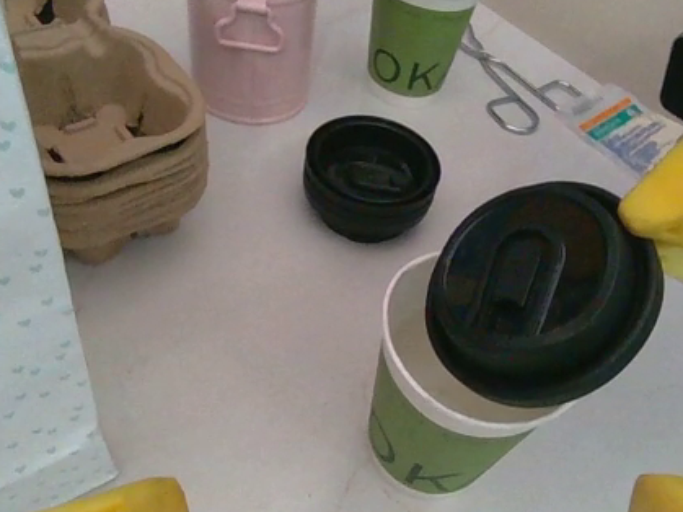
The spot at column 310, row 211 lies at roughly 0.444 m from the camera.
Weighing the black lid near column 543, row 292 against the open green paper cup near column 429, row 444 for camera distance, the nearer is the black lid.
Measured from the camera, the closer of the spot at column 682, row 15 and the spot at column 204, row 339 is the spot at column 204, row 339.
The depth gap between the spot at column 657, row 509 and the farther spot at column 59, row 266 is 0.115 m.
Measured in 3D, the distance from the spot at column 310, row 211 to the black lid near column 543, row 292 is 0.251 m.
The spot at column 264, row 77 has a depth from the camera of 0.465 m.
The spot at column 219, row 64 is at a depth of 0.459 m.
